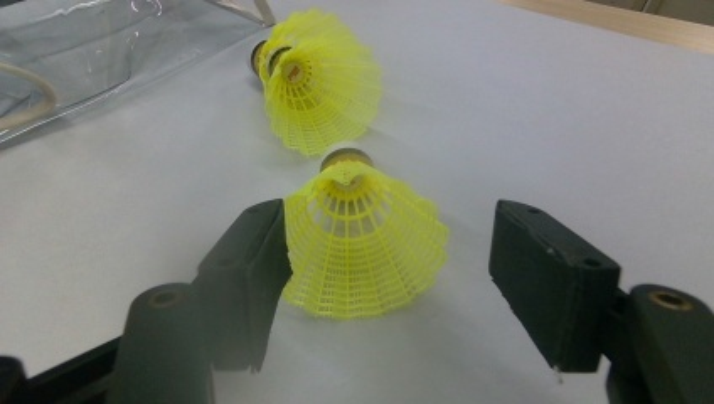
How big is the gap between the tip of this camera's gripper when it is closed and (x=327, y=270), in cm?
5.1

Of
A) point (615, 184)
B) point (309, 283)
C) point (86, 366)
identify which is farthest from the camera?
point (615, 184)

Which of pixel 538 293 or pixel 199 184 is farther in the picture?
pixel 199 184

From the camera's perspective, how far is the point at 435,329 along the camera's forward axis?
140 millimetres

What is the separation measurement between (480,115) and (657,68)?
0.441 feet

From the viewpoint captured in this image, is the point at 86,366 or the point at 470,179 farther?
the point at 470,179

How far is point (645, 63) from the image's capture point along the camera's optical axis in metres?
0.250

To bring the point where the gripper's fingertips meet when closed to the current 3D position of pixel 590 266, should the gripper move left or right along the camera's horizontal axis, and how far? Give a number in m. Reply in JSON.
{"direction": "right", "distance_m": 0.034}

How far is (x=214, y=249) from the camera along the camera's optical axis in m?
0.074

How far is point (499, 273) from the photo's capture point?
0.095 m

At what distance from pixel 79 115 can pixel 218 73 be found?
0.318 feet

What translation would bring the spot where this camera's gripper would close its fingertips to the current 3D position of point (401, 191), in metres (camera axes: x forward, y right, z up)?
(0.044, 0.010, 0.011)

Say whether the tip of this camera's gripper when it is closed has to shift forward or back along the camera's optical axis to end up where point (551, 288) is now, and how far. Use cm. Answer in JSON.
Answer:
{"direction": "back", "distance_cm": 4.0}

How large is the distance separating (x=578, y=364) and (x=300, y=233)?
107 mm

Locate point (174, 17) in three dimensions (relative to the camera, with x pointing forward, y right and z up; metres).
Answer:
(0.344, -0.173, 0.174)

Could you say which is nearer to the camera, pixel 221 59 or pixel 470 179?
pixel 470 179

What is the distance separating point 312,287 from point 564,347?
0.323 feet

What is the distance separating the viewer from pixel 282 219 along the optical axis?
9.4 cm

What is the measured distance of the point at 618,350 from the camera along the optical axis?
0.064 metres

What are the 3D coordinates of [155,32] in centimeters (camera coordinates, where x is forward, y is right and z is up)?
(32.5, -18.0, 15.1)

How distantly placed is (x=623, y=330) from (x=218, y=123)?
229 mm

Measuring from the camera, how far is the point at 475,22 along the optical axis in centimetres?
30.4

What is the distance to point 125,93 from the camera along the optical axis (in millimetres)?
264

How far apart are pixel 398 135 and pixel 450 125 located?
0.107 feet

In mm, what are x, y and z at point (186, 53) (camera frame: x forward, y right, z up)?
(297, -139, 121)

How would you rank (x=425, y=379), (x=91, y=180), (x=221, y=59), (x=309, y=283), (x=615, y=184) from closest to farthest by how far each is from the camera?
(x=425, y=379), (x=309, y=283), (x=615, y=184), (x=91, y=180), (x=221, y=59)

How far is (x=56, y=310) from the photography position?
6.06 inches
